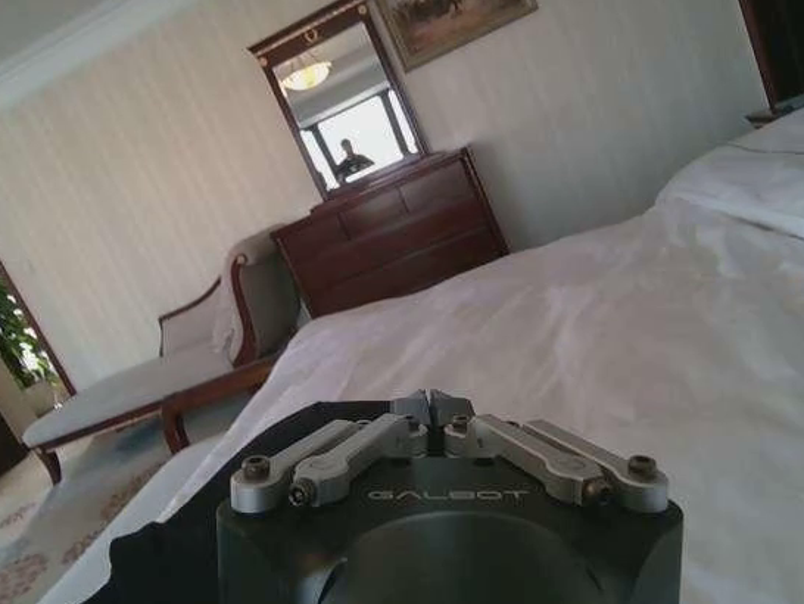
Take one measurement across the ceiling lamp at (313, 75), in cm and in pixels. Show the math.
True size: about 27.7 cm
Opposite edges: (285, 87), (330, 69)
Size in pixels = sqrt((330 - 285)^2 + (87 - 69)^2) = 48 px
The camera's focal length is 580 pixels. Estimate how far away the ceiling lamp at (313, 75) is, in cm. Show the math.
Depth = focal length * true size / size in pixels = 580 * 27.7 / 48 = 334.7 cm
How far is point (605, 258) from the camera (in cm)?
114.3
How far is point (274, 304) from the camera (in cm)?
318.5
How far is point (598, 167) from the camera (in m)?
3.170
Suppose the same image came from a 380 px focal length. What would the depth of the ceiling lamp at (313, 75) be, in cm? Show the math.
Depth = focal length * true size / size in pixels = 380 * 27.7 / 48 = 219.3 cm
